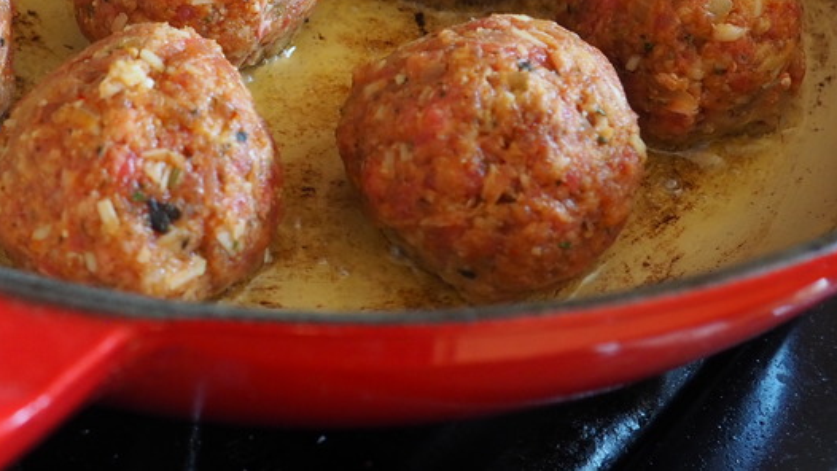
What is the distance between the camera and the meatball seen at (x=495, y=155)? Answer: It's roughly 0.282 metres from the lens.
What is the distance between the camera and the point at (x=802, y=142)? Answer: It's roughly 0.323 metres from the lens.
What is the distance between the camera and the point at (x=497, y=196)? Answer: It's roughly 0.282 metres from the lens.
